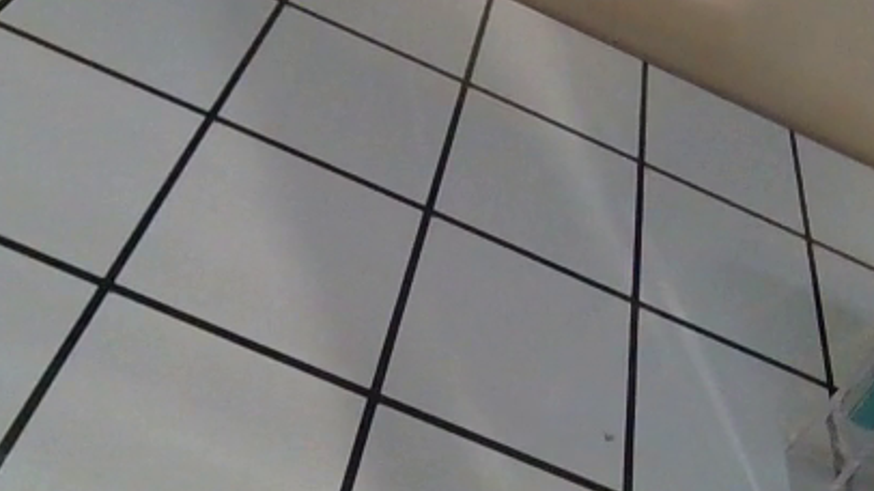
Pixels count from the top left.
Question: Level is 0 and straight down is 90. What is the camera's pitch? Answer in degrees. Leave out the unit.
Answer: 43

